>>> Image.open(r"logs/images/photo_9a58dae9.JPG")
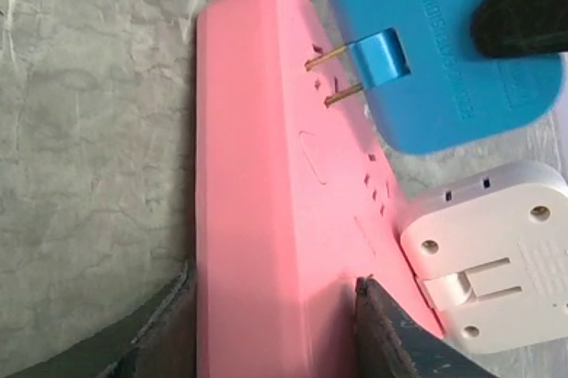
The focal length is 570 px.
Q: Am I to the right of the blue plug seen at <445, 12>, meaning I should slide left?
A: No
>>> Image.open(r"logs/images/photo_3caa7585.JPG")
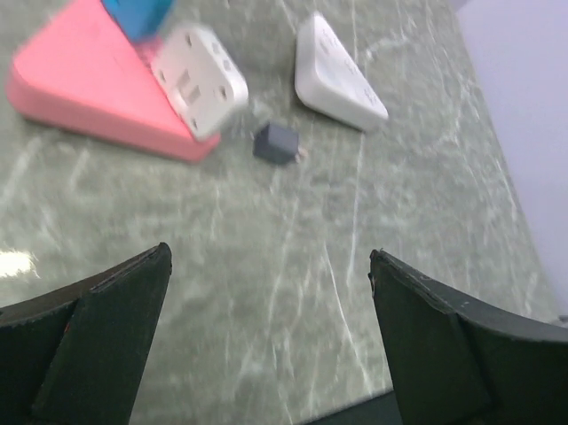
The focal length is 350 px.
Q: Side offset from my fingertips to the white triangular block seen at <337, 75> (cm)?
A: 6 cm to the right
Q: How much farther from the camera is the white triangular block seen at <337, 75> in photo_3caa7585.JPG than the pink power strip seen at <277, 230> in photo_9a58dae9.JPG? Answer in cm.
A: 23 cm
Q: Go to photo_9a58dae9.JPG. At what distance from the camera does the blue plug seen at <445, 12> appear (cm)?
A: 15 cm
